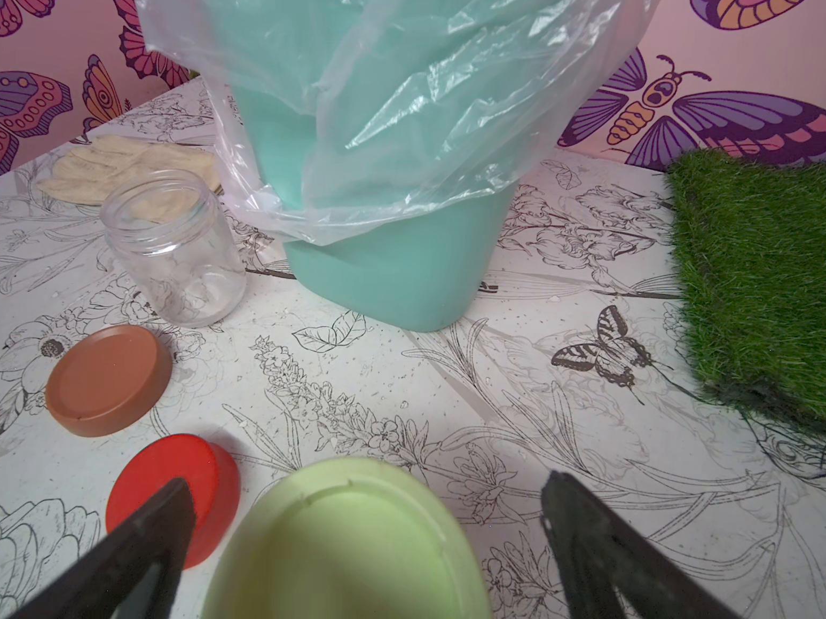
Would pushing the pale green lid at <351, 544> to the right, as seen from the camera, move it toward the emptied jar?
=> No.
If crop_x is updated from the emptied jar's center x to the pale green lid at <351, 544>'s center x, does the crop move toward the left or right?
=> Right.
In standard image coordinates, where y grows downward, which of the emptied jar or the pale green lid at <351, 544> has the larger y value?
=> The pale green lid.
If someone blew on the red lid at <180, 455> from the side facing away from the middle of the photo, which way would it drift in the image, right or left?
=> Right.
